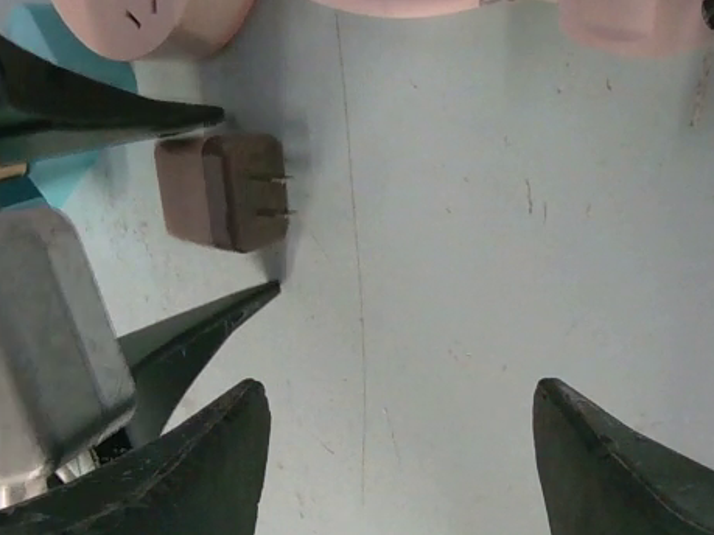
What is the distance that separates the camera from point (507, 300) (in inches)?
8.24

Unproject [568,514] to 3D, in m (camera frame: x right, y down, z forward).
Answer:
(0.036, 0.042, 0.109)

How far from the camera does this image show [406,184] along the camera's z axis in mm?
223

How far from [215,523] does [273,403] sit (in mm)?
191

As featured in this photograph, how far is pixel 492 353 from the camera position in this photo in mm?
218

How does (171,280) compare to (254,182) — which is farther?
(171,280)

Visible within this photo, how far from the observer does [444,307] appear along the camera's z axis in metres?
0.225

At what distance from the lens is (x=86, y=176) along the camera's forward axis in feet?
1.122

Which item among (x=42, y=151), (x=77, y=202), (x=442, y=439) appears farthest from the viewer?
(x=77, y=202)

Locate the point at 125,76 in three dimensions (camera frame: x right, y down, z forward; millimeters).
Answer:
(-97, -80, 294)

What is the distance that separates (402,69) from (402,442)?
13.6cm

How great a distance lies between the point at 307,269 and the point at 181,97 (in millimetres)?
89

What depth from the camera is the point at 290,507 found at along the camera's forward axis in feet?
1.017

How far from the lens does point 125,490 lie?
0.086 m

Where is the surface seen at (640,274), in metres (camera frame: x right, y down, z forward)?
(0.078, 0.002, 0.180)

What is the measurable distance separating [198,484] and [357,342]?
0.514 feet

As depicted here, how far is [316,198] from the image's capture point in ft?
0.816

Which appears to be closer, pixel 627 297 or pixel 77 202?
pixel 627 297

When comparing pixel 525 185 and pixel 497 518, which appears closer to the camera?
pixel 525 185

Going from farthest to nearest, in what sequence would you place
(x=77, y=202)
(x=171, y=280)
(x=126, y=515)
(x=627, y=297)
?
(x=77, y=202)
(x=171, y=280)
(x=627, y=297)
(x=126, y=515)

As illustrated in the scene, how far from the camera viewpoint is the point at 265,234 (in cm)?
25.3

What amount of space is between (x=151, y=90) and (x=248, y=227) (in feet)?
0.292

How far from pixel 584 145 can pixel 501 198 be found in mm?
30
